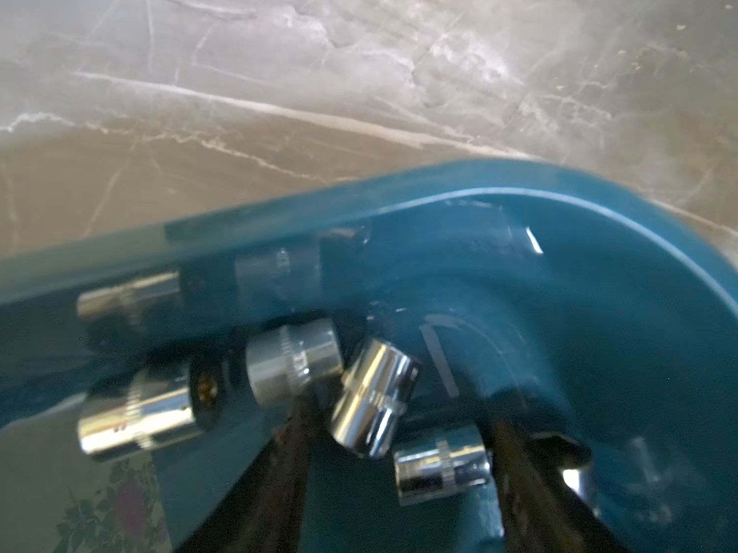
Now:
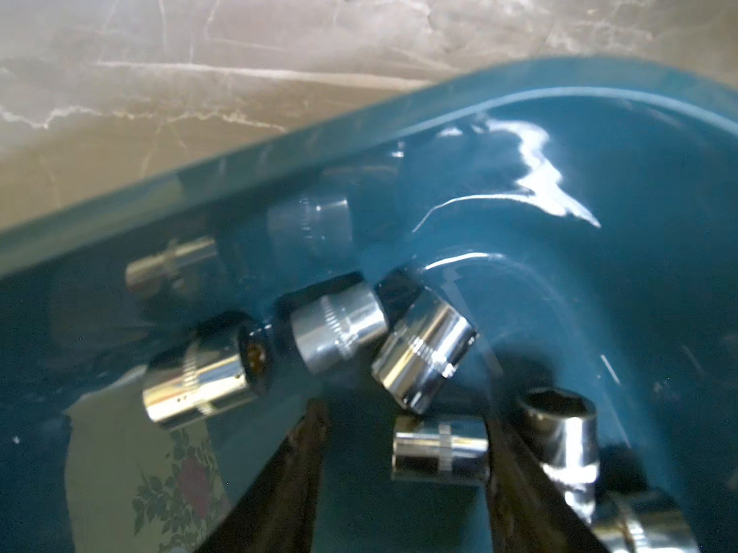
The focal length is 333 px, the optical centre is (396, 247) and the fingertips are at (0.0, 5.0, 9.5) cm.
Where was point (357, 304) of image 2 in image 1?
[316, 340]
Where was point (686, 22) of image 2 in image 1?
[641, 107]
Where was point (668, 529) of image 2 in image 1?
out of view
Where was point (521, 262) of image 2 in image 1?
[480, 315]
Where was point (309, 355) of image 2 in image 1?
[261, 389]
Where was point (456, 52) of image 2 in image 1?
[435, 108]
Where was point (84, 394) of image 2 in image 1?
[13, 420]
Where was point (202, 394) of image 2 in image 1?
[143, 427]
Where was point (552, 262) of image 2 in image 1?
[509, 318]
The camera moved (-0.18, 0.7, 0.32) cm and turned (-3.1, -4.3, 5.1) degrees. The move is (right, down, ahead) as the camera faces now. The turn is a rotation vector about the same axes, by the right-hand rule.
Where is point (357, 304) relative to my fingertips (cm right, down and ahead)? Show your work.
Match in image 1: (316, 340)
Lens distortion: small, but non-square pixels can throw off triangulation
Estimated depth ≈ 8.7 cm
Right of the camera = (x − centre x) × depth ÷ focal length = (357 − 396) × 8.7 ÷ 333 = -1.0 cm
Down from the camera = (y − centre y) × depth ÷ focal length = (304 − 247) × 8.7 ÷ 333 = 1.5 cm
Offset = (right, down, depth) − fingertips = (-1.0, 1.5, 8.7) − (0.0, 5.0, 9.5) = (-1.0, -3.5, -0.8) cm
Would the fingertips close on that exact spot? no
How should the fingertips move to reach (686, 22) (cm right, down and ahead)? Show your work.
Match in image 1: (641, 107)
Lens distortion: small, but non-square pixels can throw off triangulation
Estimated depth ≈ 11.4 cm
Right of the camera ≈ 10.0 cm
Down from the camera ≈ -7.3 cm
Offset = (right, down, depth) − fingertips = (10.0, -7.3, 11.4) − (0.0, 5.0, 9.5) = (10.0, -12.3, 1.9) cm
Would the fingertips close on that exact spot? no
